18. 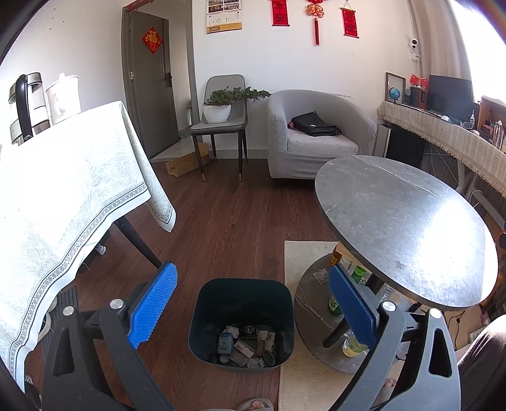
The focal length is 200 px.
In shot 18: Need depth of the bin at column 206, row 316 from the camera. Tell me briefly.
Looks like 457 millimetres.
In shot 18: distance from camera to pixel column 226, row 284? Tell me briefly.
468 millimetres.
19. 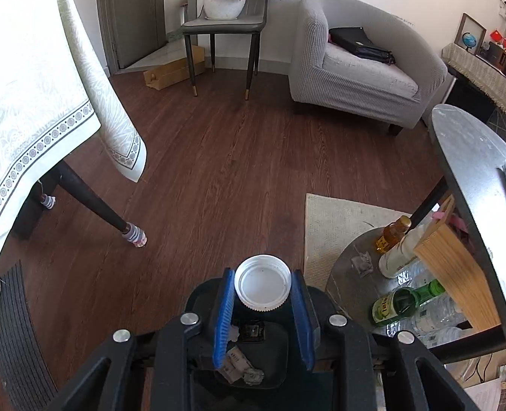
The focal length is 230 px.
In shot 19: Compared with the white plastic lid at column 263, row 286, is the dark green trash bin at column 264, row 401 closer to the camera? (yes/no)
no
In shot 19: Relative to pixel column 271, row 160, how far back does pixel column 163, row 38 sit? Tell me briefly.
1053 millimetres farther.
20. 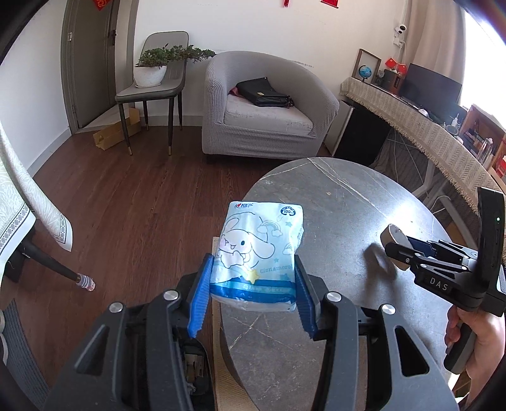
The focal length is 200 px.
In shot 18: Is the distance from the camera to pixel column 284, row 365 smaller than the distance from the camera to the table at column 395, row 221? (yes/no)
no
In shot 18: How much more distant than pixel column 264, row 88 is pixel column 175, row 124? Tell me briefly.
1092 millimetres farther.
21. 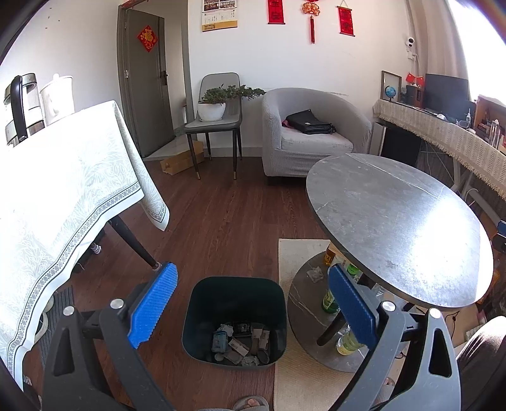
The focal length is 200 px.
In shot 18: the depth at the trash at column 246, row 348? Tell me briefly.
Looks like 520 millimetres.
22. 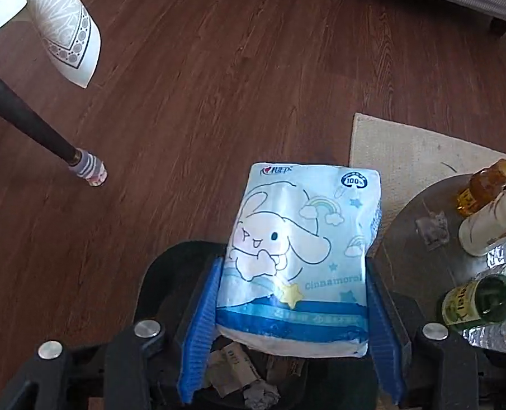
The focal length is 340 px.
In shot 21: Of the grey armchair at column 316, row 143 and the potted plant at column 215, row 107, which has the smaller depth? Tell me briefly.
the grey armchair
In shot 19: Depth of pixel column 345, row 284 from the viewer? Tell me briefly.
Pixel column 345, row 284 sits about 468 millimetres away.
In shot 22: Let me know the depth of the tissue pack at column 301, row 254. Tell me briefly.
Estimated at 113 millimetres.
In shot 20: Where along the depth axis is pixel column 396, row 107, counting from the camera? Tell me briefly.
Somewhere near 805 millimetres.
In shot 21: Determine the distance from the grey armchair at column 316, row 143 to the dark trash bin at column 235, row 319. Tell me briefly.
Looks like 1033 millimetres.
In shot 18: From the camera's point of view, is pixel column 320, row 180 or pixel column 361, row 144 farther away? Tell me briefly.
Pixel column 361, row 144 is the farther one.
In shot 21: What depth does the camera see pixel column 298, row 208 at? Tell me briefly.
Approximately 1142 millimetres.
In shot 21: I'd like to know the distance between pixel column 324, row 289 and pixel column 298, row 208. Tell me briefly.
approx 636 millimetres
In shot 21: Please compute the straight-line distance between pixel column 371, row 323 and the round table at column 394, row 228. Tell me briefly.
My estimate is 244 millimetres.
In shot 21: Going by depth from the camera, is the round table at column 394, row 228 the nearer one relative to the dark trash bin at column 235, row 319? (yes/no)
yes
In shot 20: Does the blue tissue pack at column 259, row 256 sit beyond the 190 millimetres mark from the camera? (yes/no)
no
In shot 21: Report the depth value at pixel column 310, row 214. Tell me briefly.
I'd estimate 1097 millimetres.
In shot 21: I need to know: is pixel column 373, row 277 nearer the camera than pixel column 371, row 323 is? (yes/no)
no
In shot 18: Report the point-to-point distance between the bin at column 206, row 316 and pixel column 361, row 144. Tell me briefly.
Best guess: 1254 millimetres.
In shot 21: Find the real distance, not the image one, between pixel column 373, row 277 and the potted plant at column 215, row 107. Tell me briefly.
They're about 1414 millimetres apart.
